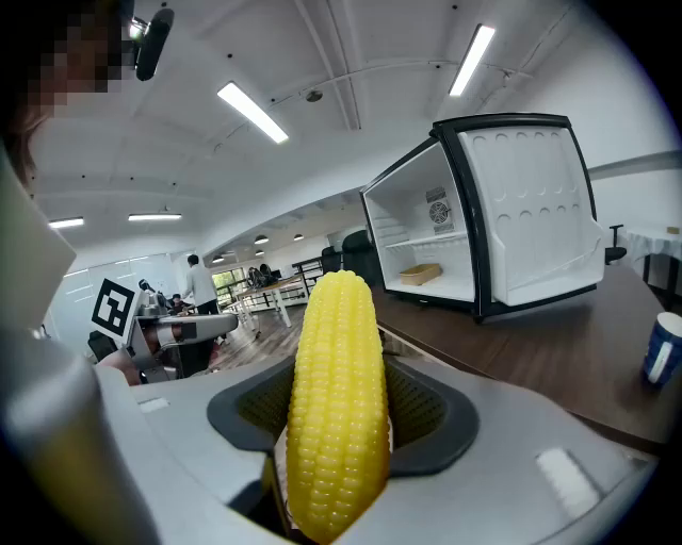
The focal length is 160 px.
* **can see the tan tray:** yes
* **the yellow corn cob z-depth:** 71 mm
* **camera range to the small fridge seen at (485, 224):** 258 mm
* **farther-by the spot at pixel (292, 244) vs the spot at pixel (411, 309):** 4259 mm
